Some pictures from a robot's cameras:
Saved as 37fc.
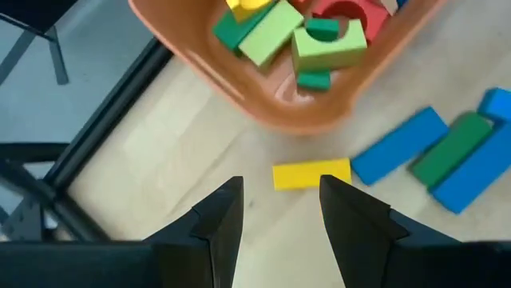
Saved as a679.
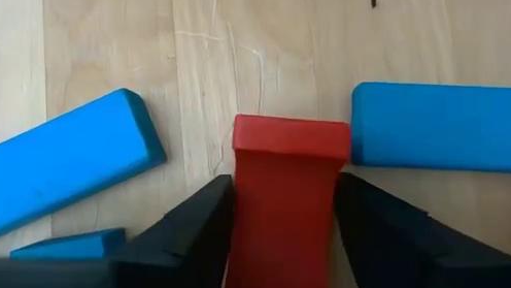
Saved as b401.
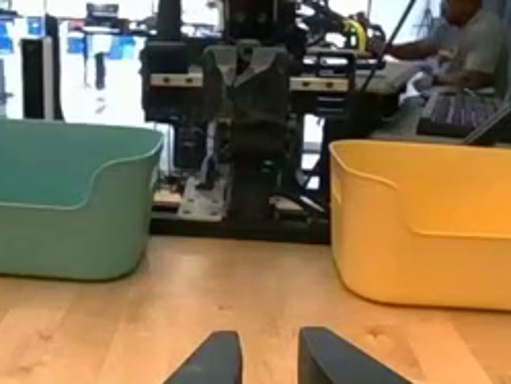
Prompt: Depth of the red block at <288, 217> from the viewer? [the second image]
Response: Approximately 9 cm.

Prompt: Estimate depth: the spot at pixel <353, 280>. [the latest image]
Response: It's roughly 62 cm from the lens.

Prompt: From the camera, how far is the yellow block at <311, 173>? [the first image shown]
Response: That's 26 cm.

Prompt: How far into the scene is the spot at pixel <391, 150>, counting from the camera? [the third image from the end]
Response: 25 cm, roughly.

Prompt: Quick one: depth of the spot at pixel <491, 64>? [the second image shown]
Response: It's 10 cm away.

